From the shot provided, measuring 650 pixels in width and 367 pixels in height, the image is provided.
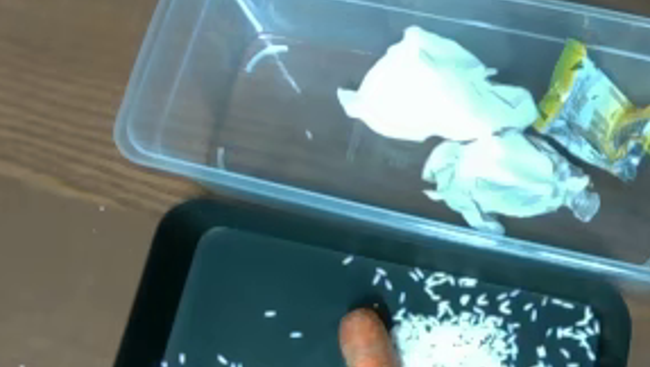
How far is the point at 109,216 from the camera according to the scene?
490 millimetres

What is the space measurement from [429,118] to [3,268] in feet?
0.936

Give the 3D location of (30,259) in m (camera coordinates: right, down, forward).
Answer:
(-0.182, 0.047, 0.493)

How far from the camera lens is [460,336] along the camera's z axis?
425 mm

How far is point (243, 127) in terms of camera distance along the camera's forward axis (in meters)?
0.487

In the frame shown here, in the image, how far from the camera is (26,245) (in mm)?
496

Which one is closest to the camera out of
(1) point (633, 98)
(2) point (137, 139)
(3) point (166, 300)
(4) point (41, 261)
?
(2) point (137, 139)

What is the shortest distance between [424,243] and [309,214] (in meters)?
0.069

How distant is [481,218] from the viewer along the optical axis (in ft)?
1.396

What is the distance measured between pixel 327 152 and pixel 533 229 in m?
0.137

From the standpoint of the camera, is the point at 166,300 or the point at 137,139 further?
the point at 166,300

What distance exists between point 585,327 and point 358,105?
18.7 cm

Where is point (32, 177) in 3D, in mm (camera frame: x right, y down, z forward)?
(-188, -5, 508)

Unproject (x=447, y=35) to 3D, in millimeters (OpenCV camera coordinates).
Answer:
(72, -87, 423)

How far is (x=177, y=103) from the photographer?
430mm

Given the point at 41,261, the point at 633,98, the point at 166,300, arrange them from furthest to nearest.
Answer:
1. the point at 41,261
2. the point at 166,300
3. the point at 633,98

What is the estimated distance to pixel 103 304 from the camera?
47.6cm

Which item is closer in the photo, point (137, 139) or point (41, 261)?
point (137, 139)

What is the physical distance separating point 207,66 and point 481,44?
16.5cm

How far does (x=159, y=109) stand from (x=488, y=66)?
18.0 cm

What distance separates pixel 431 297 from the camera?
43.4 centimetres

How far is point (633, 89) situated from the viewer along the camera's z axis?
40.9cm

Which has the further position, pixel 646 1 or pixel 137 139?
pixel 646 1
